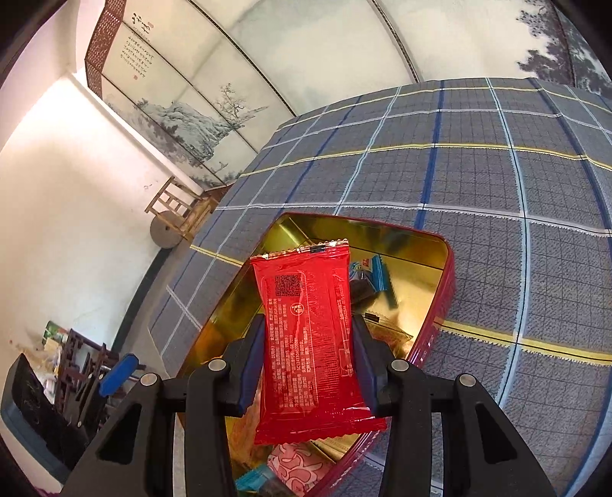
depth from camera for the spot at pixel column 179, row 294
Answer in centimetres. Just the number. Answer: 39.7
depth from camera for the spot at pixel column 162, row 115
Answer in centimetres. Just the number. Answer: 109.5
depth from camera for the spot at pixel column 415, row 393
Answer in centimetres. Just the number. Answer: 6.0
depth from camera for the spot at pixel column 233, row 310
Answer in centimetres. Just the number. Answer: 23.1
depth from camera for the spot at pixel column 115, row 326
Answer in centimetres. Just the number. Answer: 230.3
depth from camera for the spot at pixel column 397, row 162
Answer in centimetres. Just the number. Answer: 26.3
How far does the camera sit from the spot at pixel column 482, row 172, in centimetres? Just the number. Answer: 18.3
